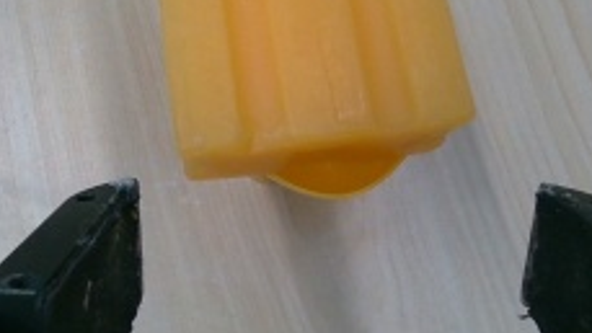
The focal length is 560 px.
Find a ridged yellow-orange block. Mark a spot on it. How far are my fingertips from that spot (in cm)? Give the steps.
Where the fingertips would meet: at (322, 205), depth ≈ 11.2 cm
Ridged yellow-orange block: at (319, 86), depth ≈ 13.2 cm
Forward = object depth − fingertip depth = 13.2 − 11.2 = 2.0 cm
Right of the fingertips ≈ 0.1 cm
Down from the fingertips ≈ -2.7 cm
Distance = √(forward² + right² + down²) = √(2.0² + 0.1² + (-2.7)²) = 3.4 cm
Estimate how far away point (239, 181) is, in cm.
21.3
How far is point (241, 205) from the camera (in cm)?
21.0
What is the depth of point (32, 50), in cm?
22.1
